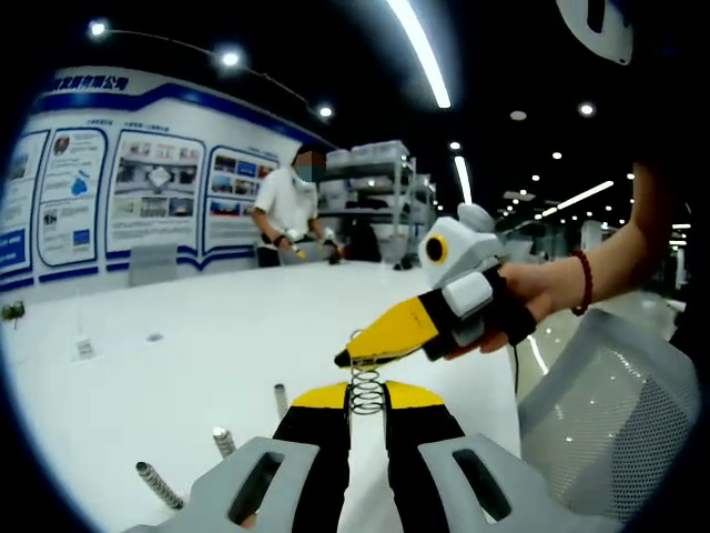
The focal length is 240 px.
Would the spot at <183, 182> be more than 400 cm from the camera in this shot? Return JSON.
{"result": false}
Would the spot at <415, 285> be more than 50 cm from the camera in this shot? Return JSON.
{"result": true}
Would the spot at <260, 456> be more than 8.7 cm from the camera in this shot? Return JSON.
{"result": false}
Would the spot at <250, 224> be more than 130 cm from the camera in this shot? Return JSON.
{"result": true}
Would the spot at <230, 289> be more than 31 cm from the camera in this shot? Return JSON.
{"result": true}
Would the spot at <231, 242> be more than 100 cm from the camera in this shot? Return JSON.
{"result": true}
